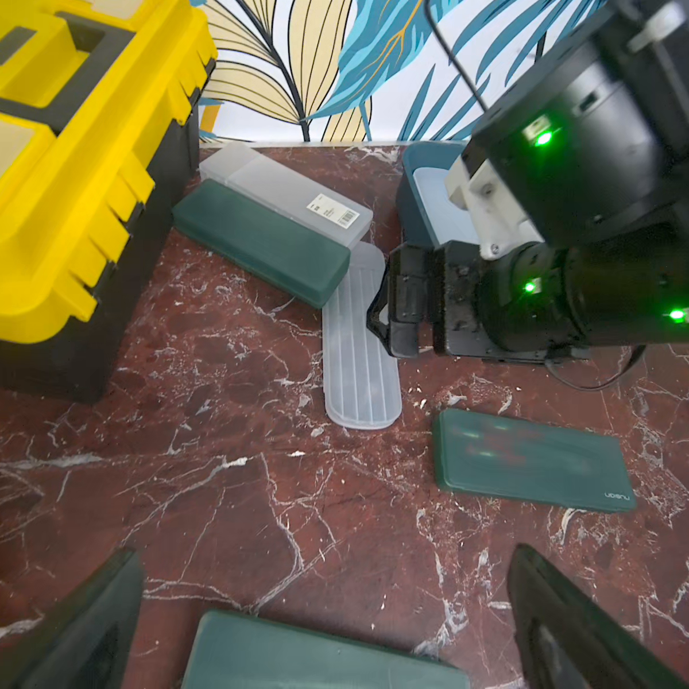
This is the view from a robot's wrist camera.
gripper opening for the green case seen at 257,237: 7cm
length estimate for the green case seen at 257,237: 20cm
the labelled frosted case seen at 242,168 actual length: 22cm
